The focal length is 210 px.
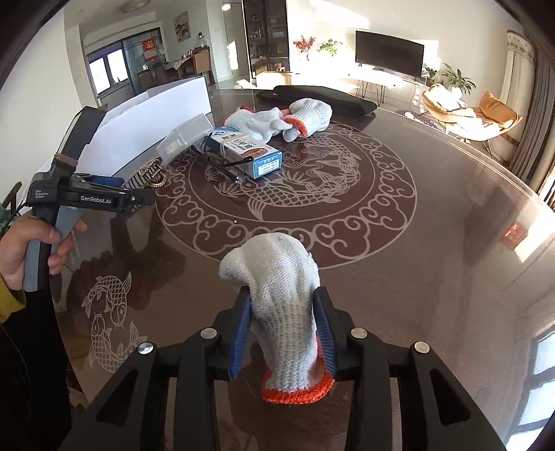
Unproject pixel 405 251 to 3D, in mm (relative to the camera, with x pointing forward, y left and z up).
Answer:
(168, -111, -12)

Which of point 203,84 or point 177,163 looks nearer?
point 177,163

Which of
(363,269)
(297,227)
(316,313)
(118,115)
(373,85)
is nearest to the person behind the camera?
(316,313)

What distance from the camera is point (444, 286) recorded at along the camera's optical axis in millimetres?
143

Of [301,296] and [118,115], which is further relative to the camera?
[118,115]

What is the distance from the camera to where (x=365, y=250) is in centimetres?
17.3

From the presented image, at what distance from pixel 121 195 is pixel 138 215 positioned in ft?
0.201

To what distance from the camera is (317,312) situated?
9.7cm

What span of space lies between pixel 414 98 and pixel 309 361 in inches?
110.86

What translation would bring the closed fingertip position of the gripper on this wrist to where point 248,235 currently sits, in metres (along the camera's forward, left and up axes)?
(0.061, 0.031, 0.039)

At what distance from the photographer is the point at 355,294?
5.87 inches

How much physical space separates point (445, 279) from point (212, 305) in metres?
0.199

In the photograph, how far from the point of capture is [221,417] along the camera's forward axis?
0.098 m

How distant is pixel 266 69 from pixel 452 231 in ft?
11.871

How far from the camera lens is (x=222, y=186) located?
239mm

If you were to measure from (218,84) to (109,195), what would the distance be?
4500mm

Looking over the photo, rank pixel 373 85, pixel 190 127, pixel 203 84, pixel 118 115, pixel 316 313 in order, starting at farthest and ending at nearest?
pixel 373 85 > pixel 203 84 > pixel 118 115 > pixel 190 127 > pixel 316 313

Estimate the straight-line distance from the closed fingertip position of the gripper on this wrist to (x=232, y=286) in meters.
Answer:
0.049

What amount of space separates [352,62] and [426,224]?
9.481ft

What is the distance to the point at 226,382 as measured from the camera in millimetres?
115

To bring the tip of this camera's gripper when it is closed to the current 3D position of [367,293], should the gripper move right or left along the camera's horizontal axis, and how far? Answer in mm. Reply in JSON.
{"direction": "right", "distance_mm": 64}

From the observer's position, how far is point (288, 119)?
0.268m

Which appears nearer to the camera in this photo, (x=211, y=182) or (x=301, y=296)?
(x=301, y=296)

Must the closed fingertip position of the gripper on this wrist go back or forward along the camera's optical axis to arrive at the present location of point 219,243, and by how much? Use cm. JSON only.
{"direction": "forward", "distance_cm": 5.8}

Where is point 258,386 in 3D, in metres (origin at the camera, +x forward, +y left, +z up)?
(0.113, 0.015, -0.095)

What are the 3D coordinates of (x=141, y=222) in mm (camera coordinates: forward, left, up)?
(213, 166, 18)

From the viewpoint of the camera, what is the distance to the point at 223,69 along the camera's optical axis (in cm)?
328.9
